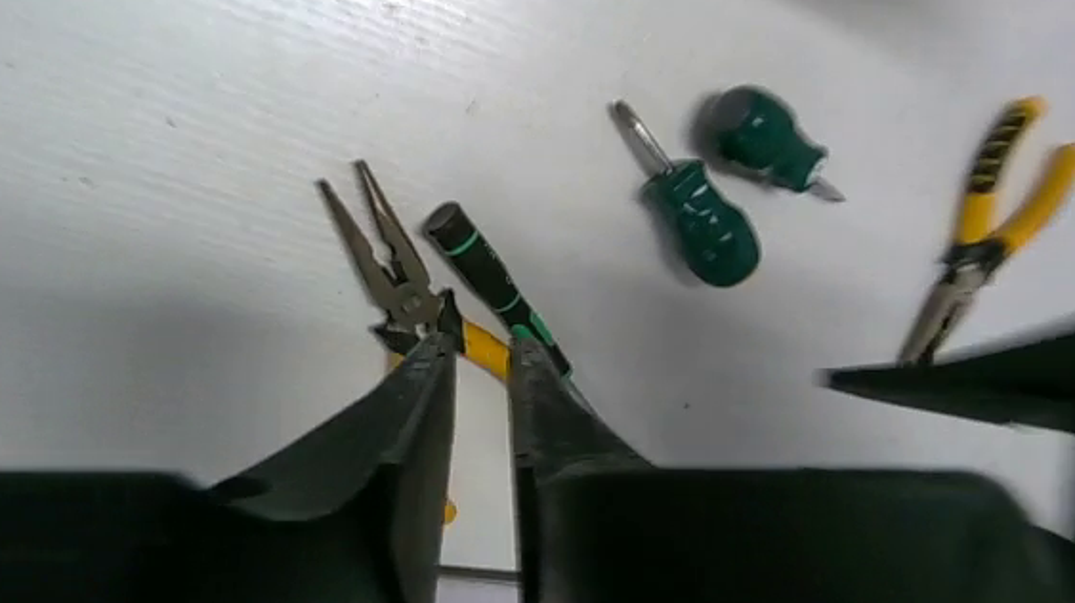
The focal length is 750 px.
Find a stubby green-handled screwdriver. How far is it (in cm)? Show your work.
Position in the image: (718, 243)
Opposite edges: (623, 101), (742, 279)
Size in the image = sqrt((742 - 623)^2 + (279 - 101)^2) = 214 px
True size: about 9.5 cm
Depth = focal length * true size / size in the image = 750 * 9.5 / 214 = 33.3 cm
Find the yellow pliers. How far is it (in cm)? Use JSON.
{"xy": [982, 247], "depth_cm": 41.7}
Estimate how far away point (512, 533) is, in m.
0.362
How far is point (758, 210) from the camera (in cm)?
36.6
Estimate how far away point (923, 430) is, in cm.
45.5
